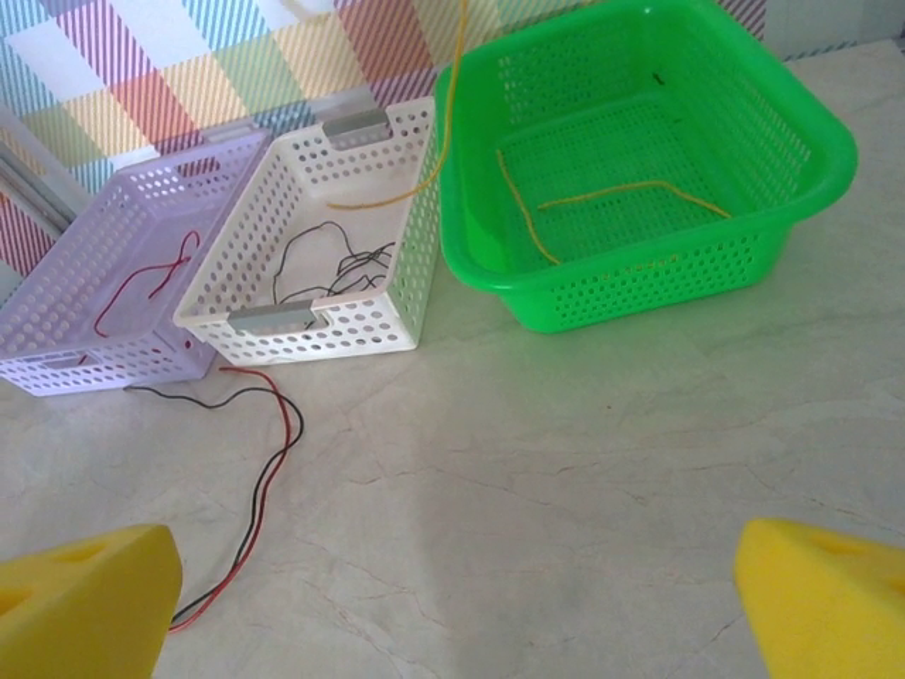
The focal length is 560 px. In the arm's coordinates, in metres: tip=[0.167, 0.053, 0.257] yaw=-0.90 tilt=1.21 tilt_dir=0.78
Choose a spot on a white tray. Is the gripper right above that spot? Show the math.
White tray: pixel (361, 328)
Where the gripper would land: below the picture
Error right in the picture ≈ -0.139 m
Error up in the picture ≈ 0.276 m
Picture right, in the arm's axes = (cos(yaw), sin(yaw)) = (cos(-0.90), sin(-0.90)) = (0.622, -0.783)
Picture up, in the arm's axes = (-sin(yaw), cos(yaw)) = (0.783, 0.622)
Move = error right · picture right + error up · picture up = -0.139 · (0.622, -0.783) + 0.276 · (0.783, 0.622) = (0.130, 0.281) m
Target = tip + move = (0.167, 0.053) + (0.130, 0.281) = (0.297, 0.334) m
Distance to move = √(0.130² + 0.281²) = 0.310 m
Lined up (within 0.02 m)? 0.310 ≥ 0.02, so no
